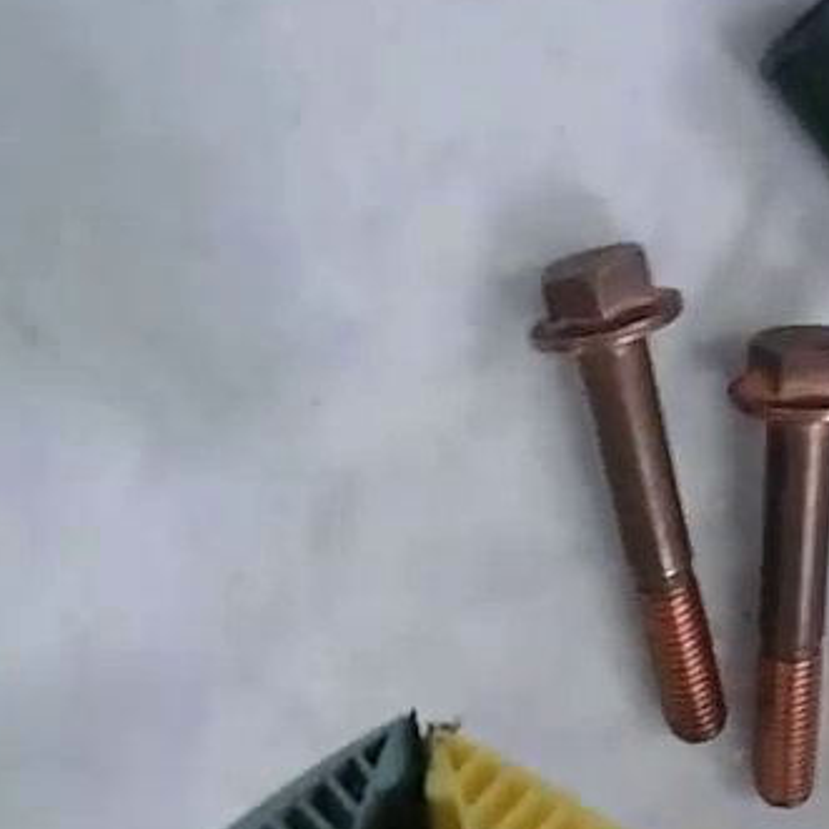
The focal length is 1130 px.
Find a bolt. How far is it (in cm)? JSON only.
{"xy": [800, 552], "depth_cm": 16.4}
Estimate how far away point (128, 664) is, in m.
0.174
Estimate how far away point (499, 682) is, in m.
0.179
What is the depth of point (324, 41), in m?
0.152
